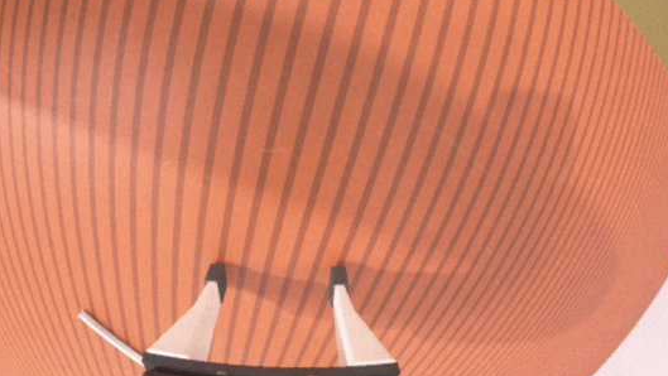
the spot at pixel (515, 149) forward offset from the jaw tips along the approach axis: 1.0 centimetres.
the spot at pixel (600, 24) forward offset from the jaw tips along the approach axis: 1.4 centimetres.
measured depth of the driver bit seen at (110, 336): 19.0 centimetres.
